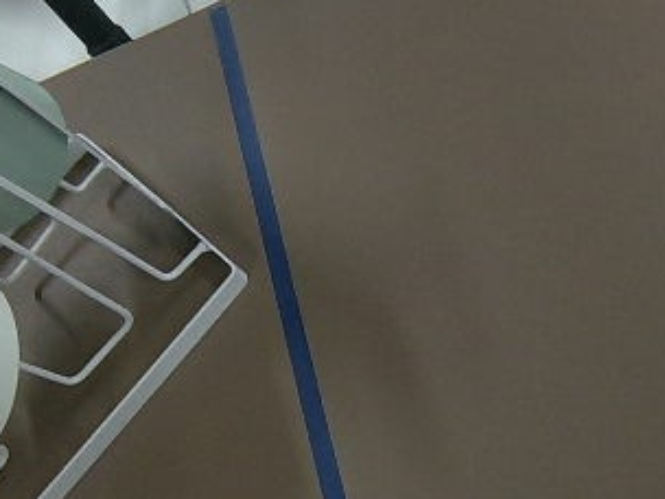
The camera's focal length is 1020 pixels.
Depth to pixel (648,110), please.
roughly 0.445 m
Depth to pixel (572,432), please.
roughly 0.406 m
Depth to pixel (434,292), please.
roughly 0.451 m
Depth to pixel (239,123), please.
roughly 0.521 m
